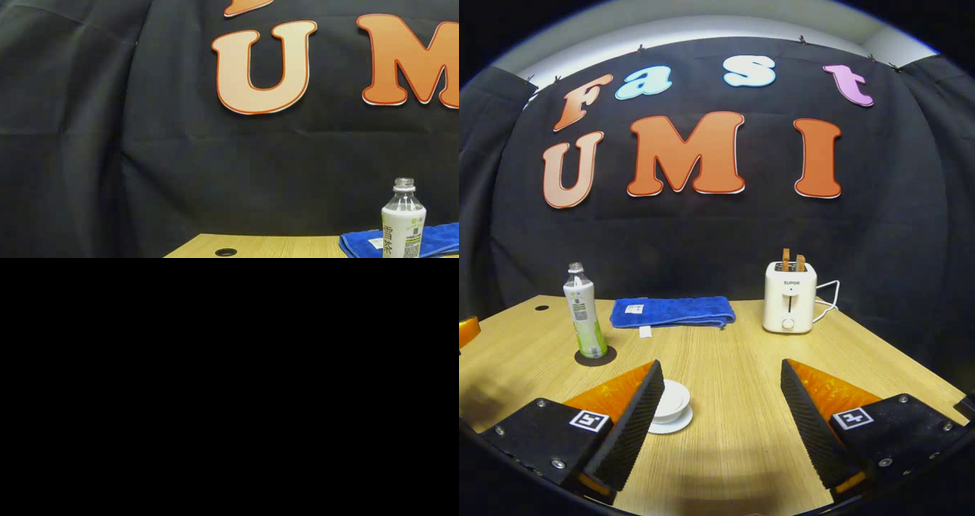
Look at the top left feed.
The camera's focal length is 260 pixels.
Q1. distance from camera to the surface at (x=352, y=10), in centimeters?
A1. Approximately 70.1 centimeters.

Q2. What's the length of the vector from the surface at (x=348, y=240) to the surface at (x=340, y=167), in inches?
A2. That's roughly 8.8 inches.

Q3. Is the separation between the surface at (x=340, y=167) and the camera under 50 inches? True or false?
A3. True

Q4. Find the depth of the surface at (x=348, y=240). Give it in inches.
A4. 21.6 inches.

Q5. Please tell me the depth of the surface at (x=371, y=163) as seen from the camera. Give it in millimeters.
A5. 614 millimeters from the camera.

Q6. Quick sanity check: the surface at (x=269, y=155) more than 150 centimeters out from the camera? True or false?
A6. False

